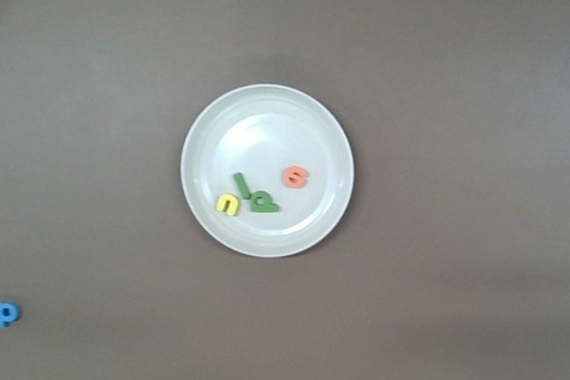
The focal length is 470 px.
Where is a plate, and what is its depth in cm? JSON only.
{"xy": [266, 164], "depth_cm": 55.5}
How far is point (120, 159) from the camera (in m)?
0.56
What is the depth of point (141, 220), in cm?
57.3
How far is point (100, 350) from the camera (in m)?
0.60
